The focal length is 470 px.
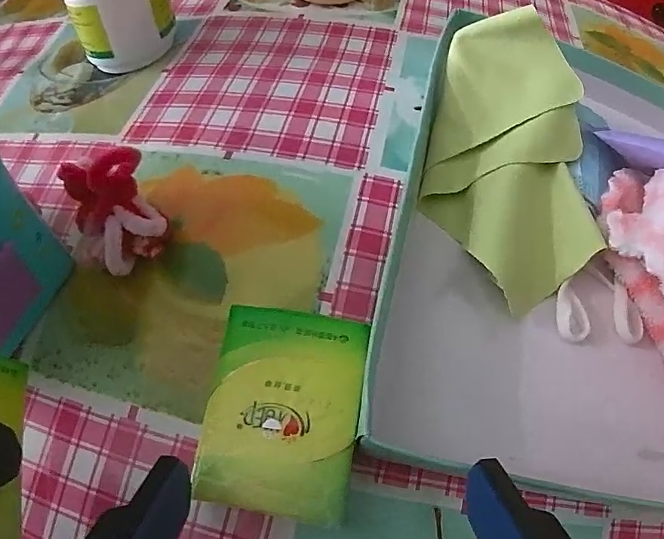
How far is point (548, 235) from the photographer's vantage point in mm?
167

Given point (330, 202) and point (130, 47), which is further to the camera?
point (130, 47)

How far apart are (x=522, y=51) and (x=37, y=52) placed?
30.9 centimetres

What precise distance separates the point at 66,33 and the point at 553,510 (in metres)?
0.399

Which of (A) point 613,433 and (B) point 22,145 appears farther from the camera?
(B) point 22,145

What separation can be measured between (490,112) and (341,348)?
124 millimetres

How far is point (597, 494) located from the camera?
12.4 cm

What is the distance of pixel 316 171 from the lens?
20.0 centimetres

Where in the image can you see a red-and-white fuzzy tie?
(112, 215)

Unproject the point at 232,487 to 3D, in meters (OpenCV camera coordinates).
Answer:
(-0.028, 0.061, 0.118)

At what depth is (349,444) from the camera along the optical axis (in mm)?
125

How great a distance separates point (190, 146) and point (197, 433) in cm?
13.1

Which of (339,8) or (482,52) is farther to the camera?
(339,8)

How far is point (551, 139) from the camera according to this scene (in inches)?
6.95

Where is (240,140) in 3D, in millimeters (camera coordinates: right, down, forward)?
(-42, -61, 208)

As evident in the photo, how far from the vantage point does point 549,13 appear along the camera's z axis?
289 mm

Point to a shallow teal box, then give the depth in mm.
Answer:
(579, 411), 148 mm

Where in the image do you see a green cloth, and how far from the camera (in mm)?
[504, 133], 183 mm

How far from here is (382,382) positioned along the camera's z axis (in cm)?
15.3

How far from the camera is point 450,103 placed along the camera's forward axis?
0.631ft
